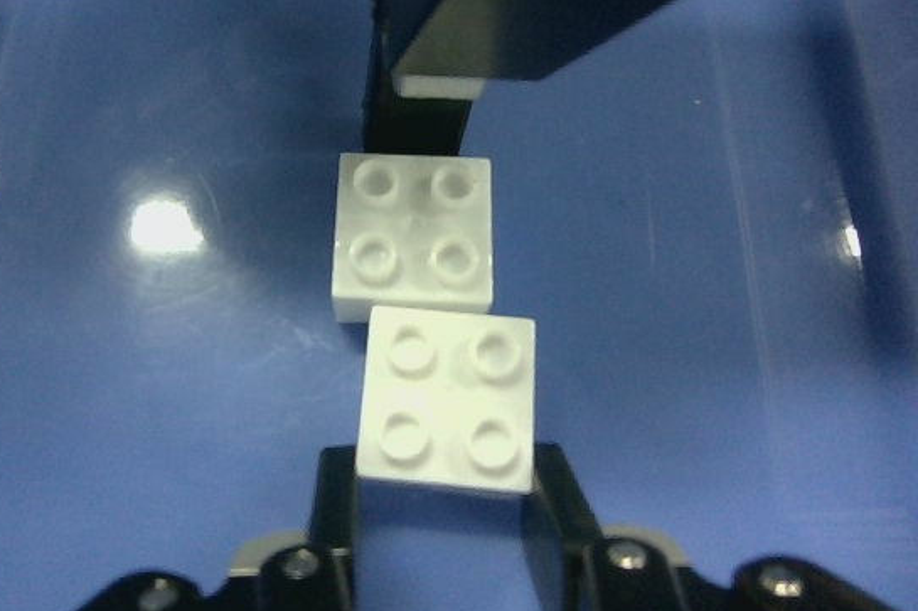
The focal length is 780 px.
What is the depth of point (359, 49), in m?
0.197
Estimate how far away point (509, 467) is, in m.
0.139
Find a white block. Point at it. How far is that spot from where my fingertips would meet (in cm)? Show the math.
Where the fingertips would meet: at (442, 501), depth ~ 16.0 cm
White block: at (448, 374), depth ~ 14.5 cm
Ahead = object depth - fingertip depth = 14.5 - 16.0 = -1.5 cm
Right of the fingertips ~ 0.0 cm
Down from the fingertips ~ -2.9 cm
Distance = sqrt(ahead**2 + right**2 + down**2) = sqrt((-1.5)**2 + 0.0**2 + (-2.9)**2) = 3.3 cm
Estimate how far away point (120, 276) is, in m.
0.174
